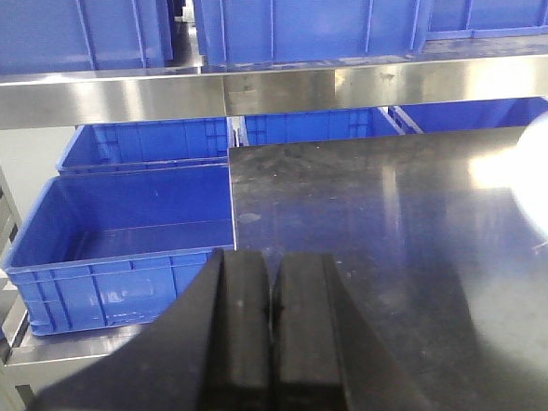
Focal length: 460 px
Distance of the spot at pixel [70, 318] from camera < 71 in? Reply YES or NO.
YES
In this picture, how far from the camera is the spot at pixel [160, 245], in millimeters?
Close to 1076 mm.
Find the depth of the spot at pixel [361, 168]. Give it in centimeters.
Maybe 56.0 cm.
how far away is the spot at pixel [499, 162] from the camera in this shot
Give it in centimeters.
I'd estimate 56.6 cm.
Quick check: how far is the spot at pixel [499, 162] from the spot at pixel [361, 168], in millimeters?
Straight line: 166 mm.
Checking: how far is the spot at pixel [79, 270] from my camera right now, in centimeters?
79.2 cm.
